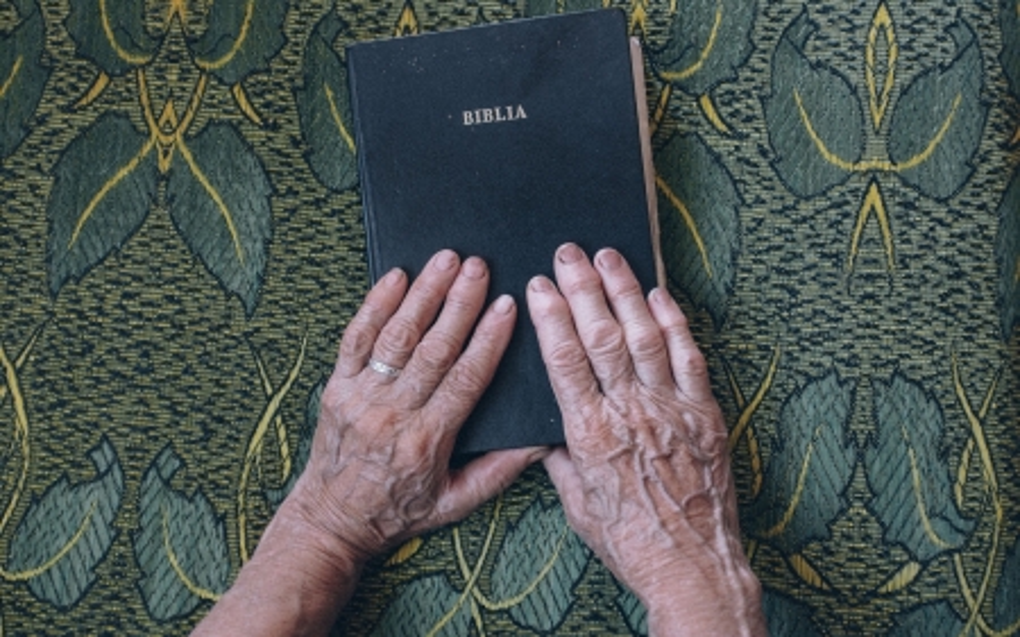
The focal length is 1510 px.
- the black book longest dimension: 21.0 centimetres.
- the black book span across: 14.2 centimetres.
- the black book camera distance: 74.9 centimetres.
